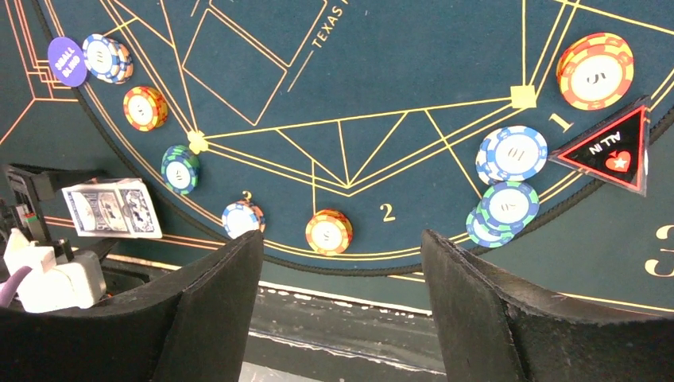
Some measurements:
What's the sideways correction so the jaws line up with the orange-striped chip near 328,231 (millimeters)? Probably 11 mm to the left.
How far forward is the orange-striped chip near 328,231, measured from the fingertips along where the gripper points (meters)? Around 0.108 m forward.
